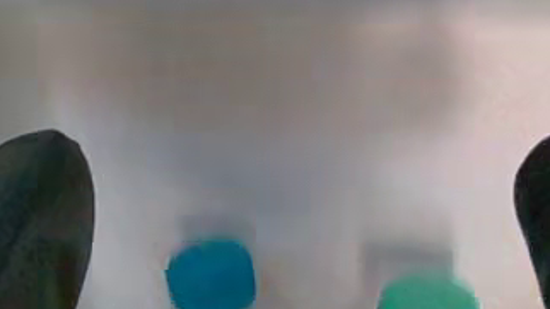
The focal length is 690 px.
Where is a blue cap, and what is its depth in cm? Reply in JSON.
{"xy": [209, 275], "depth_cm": 21.3}
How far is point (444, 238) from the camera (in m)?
0.213
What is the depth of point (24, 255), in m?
0.073
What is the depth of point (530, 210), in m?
0.095
